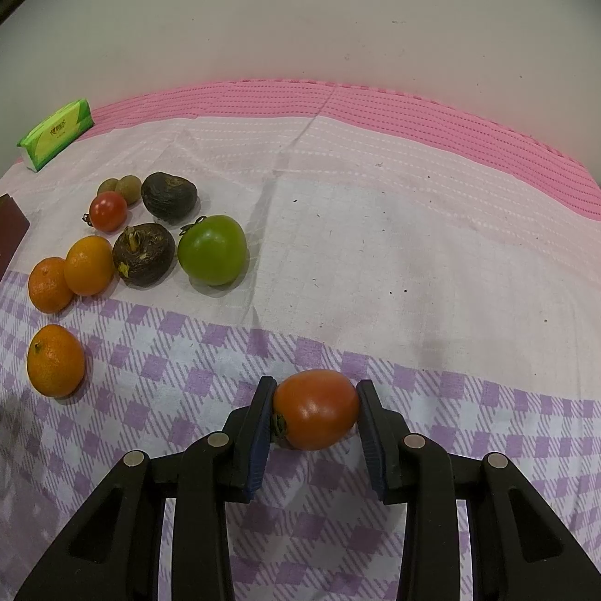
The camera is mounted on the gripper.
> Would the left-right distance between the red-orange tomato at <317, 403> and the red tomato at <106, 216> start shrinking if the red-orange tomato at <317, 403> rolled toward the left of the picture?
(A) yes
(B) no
A
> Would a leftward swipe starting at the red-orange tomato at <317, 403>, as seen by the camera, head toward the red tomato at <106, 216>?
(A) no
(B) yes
B
